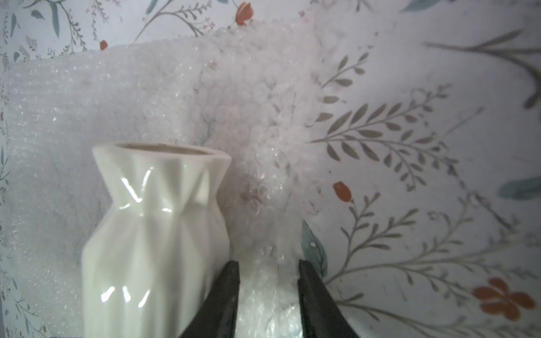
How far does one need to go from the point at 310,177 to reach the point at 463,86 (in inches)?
2.56

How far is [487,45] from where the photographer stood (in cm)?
6.6

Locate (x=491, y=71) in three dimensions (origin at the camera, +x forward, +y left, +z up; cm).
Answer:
(6.6, -7.8, 3.1)

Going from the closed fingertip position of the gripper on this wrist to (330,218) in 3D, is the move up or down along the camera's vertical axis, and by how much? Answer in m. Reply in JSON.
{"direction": "up", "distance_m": 0.027}

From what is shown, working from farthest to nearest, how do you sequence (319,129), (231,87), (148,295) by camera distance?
(231,87), (319,129), (148,295)

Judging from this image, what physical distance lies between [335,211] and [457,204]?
44 mm

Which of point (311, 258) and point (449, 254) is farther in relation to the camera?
point (311, 258)

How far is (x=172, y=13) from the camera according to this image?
0.128 m

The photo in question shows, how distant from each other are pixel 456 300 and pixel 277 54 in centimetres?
12.6

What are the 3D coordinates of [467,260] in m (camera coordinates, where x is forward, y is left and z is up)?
(0.071, -0.075, -0.033)

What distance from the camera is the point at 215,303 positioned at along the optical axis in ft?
0.221

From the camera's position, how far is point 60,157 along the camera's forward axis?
0.700 ft

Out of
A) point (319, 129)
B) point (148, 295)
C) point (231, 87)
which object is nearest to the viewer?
point (148, 295)

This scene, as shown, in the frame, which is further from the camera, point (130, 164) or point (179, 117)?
point (179, 117)

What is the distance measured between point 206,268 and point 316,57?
0.337ft

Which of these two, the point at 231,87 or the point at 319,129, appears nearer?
the point at 319,129

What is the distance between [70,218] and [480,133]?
1.104 ft

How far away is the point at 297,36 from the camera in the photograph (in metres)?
0.093

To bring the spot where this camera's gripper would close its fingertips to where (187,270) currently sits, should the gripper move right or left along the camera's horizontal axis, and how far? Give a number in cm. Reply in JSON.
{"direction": "left", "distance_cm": 3.4}

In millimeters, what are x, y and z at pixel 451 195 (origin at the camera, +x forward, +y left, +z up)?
(72, -70, -11)

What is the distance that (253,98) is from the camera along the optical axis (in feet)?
0.347

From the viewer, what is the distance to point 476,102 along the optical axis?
6.8 cm

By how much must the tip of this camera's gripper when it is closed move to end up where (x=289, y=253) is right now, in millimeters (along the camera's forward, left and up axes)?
(6, -11, 7)

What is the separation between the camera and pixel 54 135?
0.216 metres

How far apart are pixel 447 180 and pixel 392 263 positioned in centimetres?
3.9

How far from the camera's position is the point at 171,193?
8.3 cm

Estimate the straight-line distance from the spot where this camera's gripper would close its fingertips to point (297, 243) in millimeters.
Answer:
20
